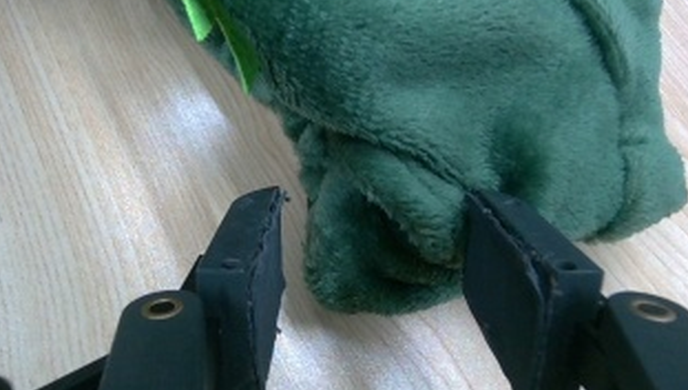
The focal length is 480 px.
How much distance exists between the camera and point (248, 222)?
85 mm

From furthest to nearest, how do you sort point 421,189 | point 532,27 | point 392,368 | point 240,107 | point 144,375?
point 240,107
point 392,368
point 532,27
point 421,189
point 144,375

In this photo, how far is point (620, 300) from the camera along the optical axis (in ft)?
0.222

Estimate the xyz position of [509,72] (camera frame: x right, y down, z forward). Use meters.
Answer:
(0.038, -0.028, 0.110)

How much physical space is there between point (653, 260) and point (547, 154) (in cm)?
8.8

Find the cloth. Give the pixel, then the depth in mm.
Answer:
(463,52), 105 mm

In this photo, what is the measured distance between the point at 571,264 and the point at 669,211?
57 millimetres

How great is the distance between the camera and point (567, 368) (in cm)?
7.2

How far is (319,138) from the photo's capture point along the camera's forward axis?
9.9cm

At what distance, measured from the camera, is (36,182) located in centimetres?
13.1

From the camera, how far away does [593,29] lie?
0.117m

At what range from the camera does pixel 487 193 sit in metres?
0.089

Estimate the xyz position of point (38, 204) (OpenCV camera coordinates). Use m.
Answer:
(-0.083, 0.003, 0.129)

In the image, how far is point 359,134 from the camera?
90 mm

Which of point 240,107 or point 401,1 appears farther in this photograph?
point 240,107

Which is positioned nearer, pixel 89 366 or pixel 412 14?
pixel 89 366

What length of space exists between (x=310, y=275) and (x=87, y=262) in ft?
0.217

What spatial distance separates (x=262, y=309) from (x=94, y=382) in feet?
0.083
